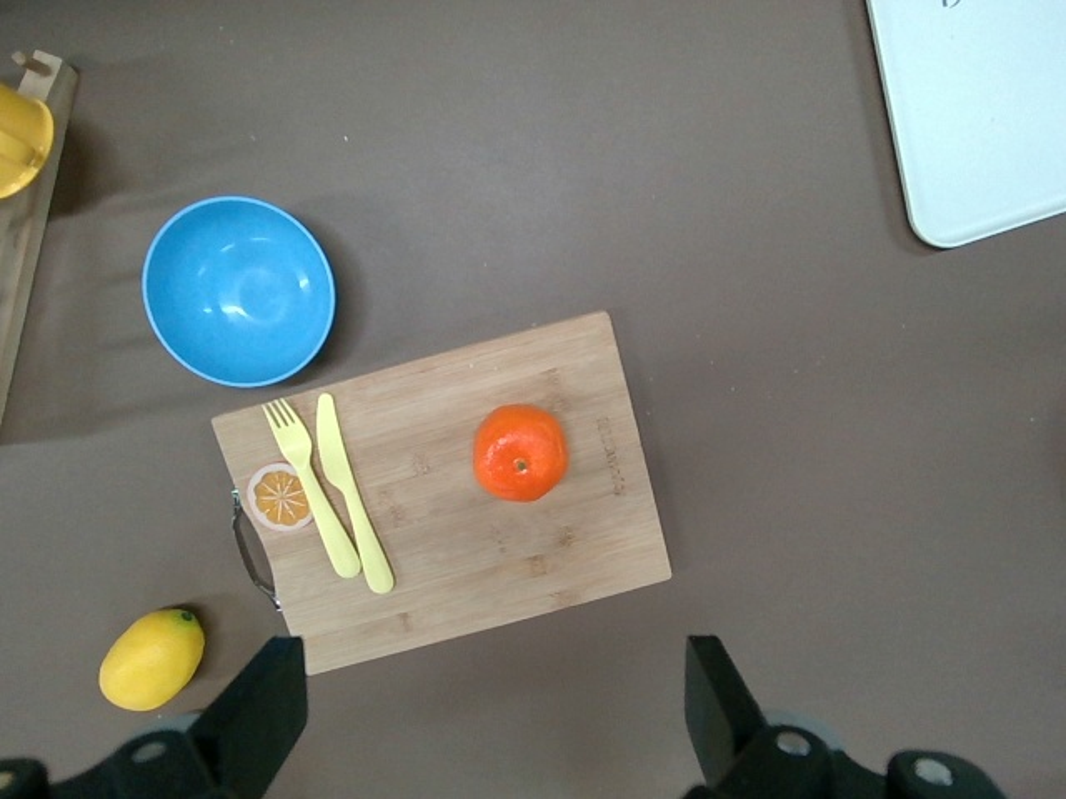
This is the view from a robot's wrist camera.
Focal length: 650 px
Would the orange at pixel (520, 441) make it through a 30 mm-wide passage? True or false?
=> False
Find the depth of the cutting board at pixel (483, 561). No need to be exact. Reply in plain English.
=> The cutting board at pixel (483, 561) sits about 544 mm away.
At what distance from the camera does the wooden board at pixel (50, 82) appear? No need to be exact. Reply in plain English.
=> 450 mm from the camera.
